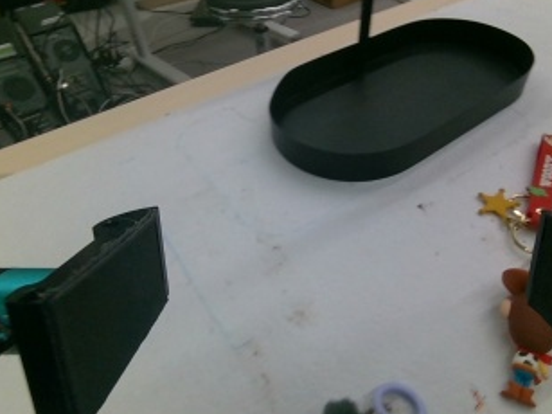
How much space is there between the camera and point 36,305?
5.7 centimetres

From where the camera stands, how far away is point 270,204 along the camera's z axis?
0.308 metres

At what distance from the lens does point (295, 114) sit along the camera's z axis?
1.256 feet

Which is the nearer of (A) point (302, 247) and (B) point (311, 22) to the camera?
(A) point (302, 247)

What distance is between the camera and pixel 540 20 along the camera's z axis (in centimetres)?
48.3

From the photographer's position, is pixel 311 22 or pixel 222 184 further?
pixel 311 22

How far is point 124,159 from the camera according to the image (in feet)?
1.194

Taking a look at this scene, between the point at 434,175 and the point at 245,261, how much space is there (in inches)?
6.62

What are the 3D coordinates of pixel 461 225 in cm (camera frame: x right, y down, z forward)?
(13.5, 1.4, 27.4)

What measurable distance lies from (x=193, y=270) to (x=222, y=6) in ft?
3.369

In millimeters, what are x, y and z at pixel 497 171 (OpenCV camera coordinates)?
(183, -29, 307)

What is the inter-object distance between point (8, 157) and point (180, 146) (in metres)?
0.187

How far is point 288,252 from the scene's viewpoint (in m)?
0.275

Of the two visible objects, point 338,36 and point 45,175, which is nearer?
point 45,175

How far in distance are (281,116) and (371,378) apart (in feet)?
0.812

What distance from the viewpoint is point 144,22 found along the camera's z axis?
217.2cm

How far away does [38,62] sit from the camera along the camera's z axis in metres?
1.358
